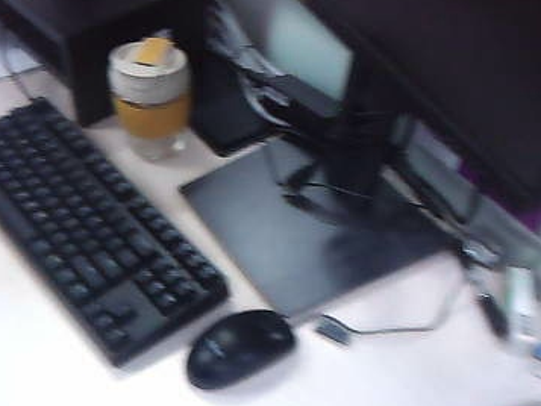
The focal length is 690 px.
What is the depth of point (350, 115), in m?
0.712
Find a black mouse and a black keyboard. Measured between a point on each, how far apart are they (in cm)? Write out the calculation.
Black mouse: at (240, 347), depth ≈ 62.7 cm
Black keyboard: at (87, 227), depth ≈ 70.6 cm
Difference in the image plane ≈ 19.8 cm
Depth difference = 70.6 − 62.7 = 7.9 cm
Straight-line distance = √(difference in the image plane² + depth difference²) = √(19.8² + 7.9²) = 21.3 cm
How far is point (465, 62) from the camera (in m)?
0.428
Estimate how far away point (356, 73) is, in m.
0.679
